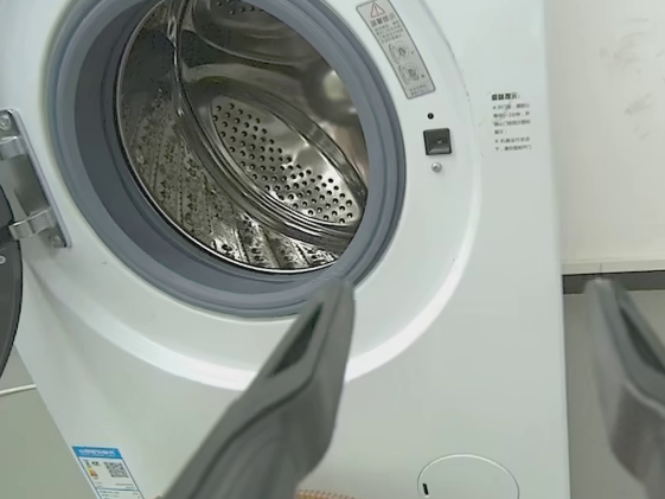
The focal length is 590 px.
For this image, determine the depth of the point at (125,475).
A) 79 cm
B) 50 cm
-> A)
How much more distant from the viewpoint is the point at (191,238) than the point at (548,365)?
A) 9 cm
B) 20 cm
-> B)
the point at (577,251) or the point at (101,98) nearer to camera
A) the point at (101,98)
B) the point at (577,251)
-> A)
